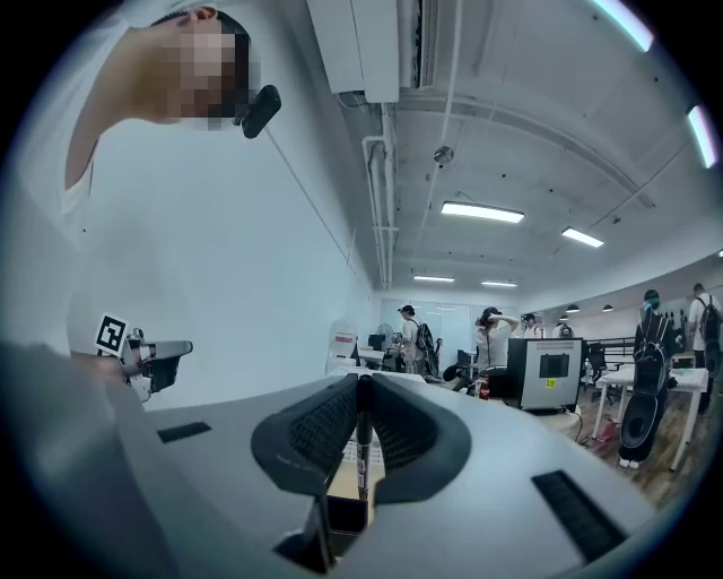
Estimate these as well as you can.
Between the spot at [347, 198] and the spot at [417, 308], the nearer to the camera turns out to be the spot at [347, 198].
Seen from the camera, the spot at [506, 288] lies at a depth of 4.91 m.
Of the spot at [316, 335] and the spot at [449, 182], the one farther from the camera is the spot at [449, 182].
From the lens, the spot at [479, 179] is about 2.21 m away.
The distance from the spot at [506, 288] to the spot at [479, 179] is 4.44 m.
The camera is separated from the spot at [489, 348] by 1.46 m.
